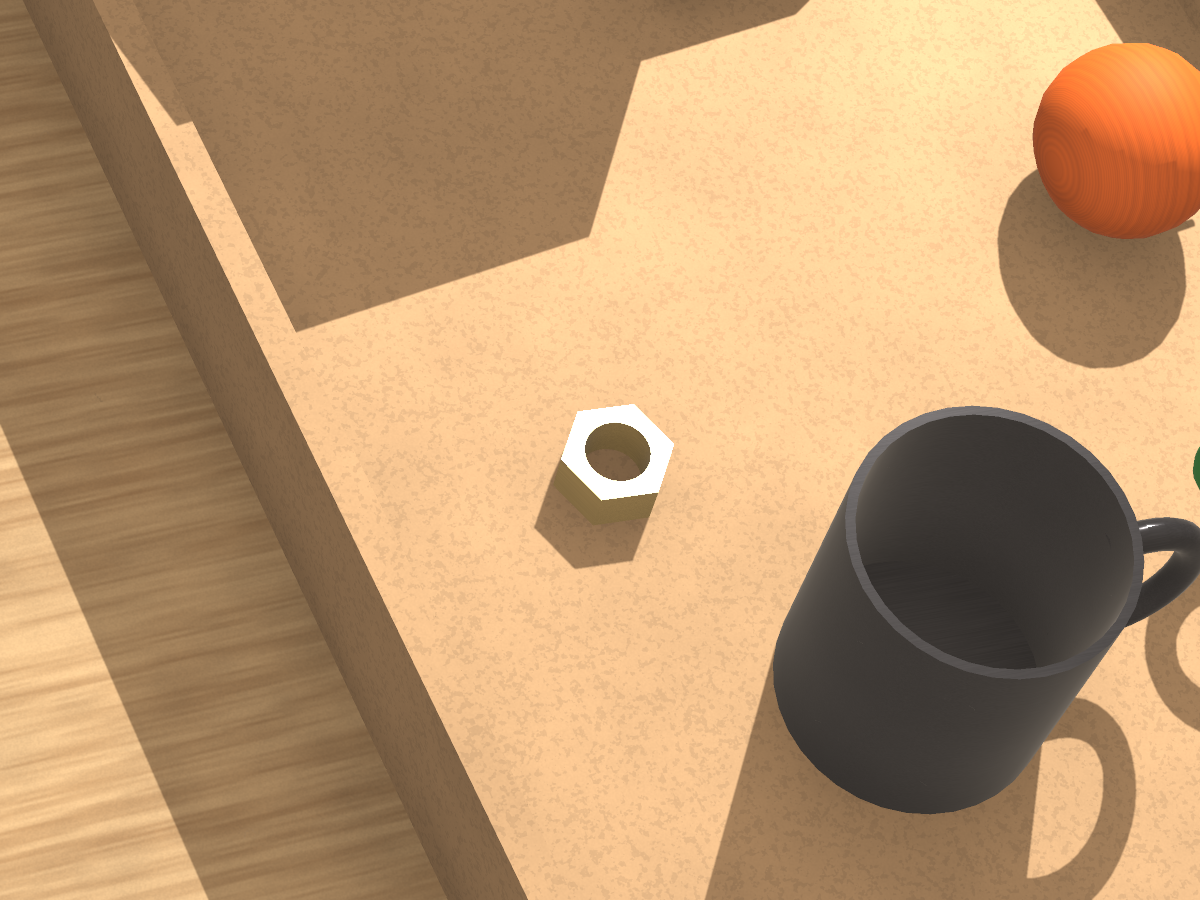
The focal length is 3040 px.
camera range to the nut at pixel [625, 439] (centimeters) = 96.3
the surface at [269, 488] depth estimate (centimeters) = 92.7
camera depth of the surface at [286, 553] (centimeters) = 93.3
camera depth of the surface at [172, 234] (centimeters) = 93.7
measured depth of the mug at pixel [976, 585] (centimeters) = 96.2
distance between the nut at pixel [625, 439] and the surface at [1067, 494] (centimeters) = 14.6
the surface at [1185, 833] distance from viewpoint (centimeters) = 93.6
